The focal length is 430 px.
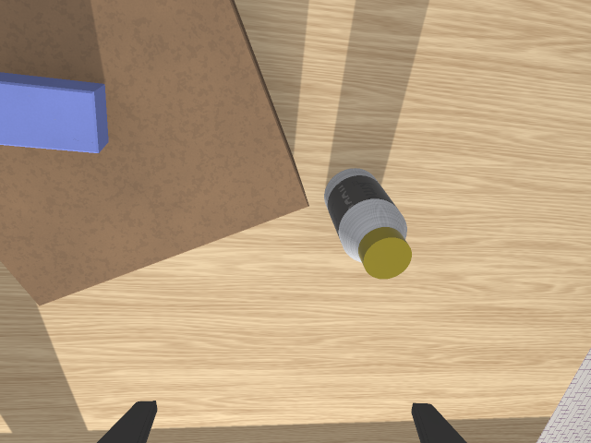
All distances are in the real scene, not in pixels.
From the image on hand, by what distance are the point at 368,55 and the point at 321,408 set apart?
354mm

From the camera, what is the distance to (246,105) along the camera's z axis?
216 mm

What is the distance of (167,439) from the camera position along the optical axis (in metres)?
0.453

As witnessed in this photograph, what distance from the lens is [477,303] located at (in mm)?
412

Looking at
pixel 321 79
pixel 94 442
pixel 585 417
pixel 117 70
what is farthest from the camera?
pixel 585 417

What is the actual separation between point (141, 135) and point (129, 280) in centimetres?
17.6

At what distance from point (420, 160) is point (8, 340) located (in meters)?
0.377

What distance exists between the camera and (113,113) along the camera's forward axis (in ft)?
0.691

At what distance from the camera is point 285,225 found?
34.7cm

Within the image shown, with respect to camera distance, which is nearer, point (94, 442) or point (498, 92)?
point (498, 92)

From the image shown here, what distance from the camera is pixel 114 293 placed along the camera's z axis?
0.359m

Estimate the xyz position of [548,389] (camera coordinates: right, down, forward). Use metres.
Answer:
(0.287, 0.191, 0.487)

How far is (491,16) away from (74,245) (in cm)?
30.3

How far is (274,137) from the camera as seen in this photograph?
22.6 cm

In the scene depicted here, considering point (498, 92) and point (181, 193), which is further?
point (498, 92)

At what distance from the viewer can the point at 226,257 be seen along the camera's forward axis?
35.5 centimetres

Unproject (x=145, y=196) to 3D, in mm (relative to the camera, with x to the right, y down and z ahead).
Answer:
(-81, -14, 233)
